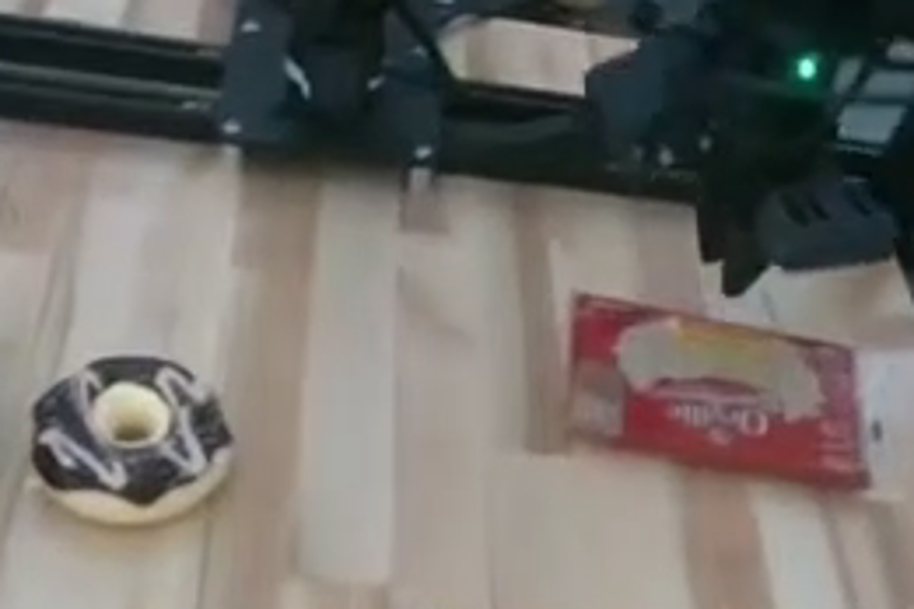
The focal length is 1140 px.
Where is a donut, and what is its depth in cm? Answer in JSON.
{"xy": [131, 425], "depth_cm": 48.8}
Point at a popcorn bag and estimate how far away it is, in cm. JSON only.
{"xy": [705, 393], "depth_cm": 59.4}
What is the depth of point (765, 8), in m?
0.475
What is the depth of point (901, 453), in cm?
62.3
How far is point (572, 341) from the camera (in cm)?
60.0
